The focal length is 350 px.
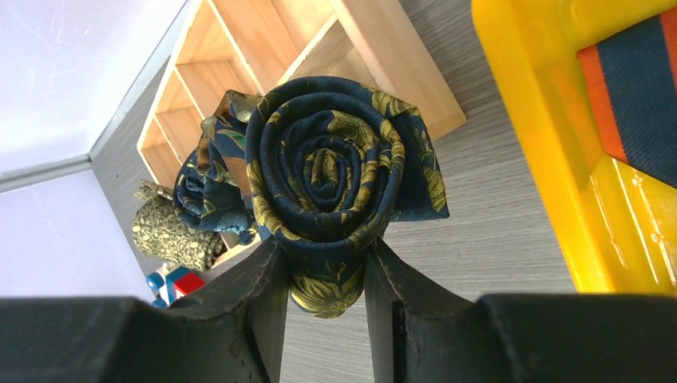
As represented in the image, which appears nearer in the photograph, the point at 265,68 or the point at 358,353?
the point at 265,68

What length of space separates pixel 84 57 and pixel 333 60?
31.5cm

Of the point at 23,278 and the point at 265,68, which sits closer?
the point at 265,68

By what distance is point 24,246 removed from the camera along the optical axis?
69.6 cm

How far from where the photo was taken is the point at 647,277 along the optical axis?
15.4 centimetres

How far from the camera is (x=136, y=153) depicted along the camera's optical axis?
21.03 inches

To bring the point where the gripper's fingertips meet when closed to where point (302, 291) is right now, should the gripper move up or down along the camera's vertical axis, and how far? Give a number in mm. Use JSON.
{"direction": "down", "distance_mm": 18}

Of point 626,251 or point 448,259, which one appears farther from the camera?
point 448,259

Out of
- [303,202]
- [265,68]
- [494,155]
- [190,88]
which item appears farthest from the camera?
[190,88]

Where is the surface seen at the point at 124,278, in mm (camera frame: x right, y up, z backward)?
(-492, -195, -805)

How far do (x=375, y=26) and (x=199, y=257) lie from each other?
24.5cm

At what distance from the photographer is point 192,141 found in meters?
0.334

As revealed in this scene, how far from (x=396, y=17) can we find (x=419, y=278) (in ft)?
0.489

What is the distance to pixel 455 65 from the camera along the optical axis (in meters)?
0.186

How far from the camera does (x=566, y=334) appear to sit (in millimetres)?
32

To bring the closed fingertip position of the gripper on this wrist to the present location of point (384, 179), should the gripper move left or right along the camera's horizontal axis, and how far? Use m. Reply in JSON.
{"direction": "right", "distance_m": 0.021}

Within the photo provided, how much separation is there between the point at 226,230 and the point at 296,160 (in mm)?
152

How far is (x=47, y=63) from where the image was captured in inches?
13.96

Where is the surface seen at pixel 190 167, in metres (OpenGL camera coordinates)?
(-0.123, 0.024, -0.295)

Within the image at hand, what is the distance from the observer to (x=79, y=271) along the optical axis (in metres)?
0.750

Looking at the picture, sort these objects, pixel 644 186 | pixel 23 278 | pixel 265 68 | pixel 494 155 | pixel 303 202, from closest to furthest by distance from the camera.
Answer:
pixel 303 202, pixel 644 186, pixel 494 155, pixel 265 68, pixel 23 278

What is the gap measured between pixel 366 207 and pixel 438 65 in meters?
0.113

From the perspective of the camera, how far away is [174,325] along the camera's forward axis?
0.147 feet

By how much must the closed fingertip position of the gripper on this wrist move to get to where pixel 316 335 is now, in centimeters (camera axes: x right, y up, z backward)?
(-1.7, -13.7, -23.2)

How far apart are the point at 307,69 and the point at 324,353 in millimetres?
305

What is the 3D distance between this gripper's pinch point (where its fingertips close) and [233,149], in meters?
0.095

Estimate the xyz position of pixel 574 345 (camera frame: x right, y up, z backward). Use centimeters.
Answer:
(2.2, -1.4, -3.1)
